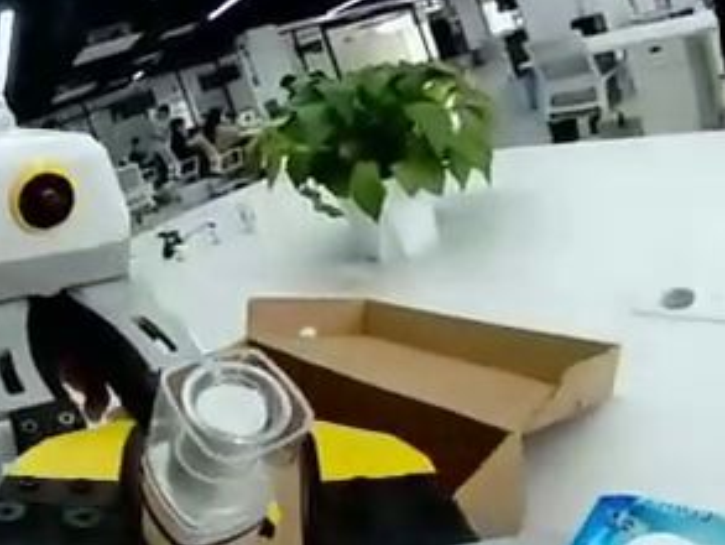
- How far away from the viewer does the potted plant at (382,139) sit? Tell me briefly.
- The camera is 69.6 cm from the potted plant at (382,139).
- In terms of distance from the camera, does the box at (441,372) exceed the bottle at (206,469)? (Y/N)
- Y.
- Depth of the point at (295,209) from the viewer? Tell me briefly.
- 133.4 cm or so.
